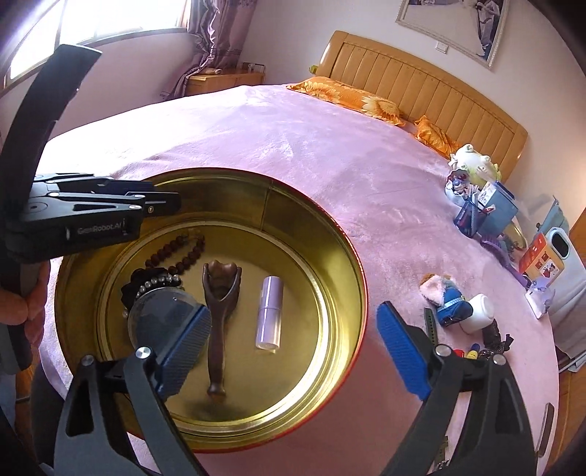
> To bring the white jar horizontally closer to the lilac tube, is moving it rightward in the image the wrong way?
yes
> Which way, left or right, would the white jar travel in the picture if someone kicked it straight away from the lilac tube?
right
